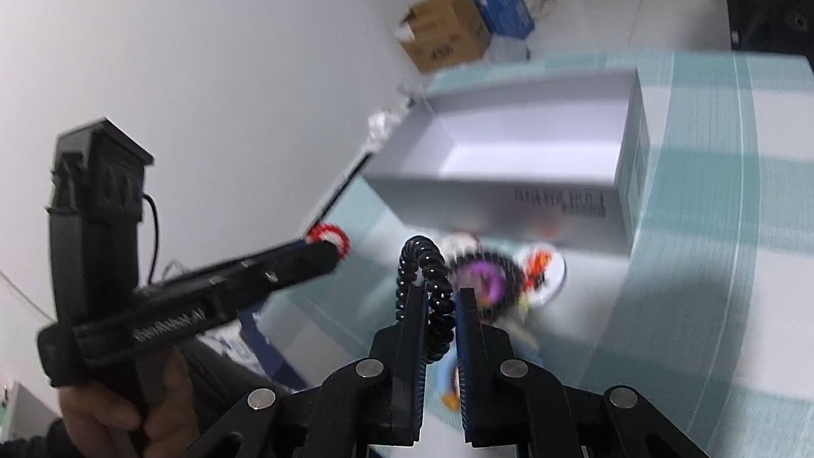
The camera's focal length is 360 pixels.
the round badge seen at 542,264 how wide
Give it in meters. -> 0.025 m
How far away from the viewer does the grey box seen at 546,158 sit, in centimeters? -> 25.8 cm
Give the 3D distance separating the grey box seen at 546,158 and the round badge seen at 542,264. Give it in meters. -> 0.095 m
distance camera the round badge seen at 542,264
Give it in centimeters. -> 19.6 cm
